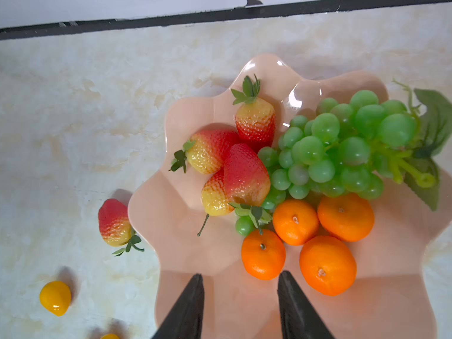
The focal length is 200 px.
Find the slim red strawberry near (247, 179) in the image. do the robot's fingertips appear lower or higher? lower
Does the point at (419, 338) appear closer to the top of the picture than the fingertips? no
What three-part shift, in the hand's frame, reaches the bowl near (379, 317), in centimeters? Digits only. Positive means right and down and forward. [10.0, 6.6, 2.4]
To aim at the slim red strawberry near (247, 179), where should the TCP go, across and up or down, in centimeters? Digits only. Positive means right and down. [0.3, -0.7]
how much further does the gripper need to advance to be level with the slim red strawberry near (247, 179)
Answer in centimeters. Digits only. 8.6
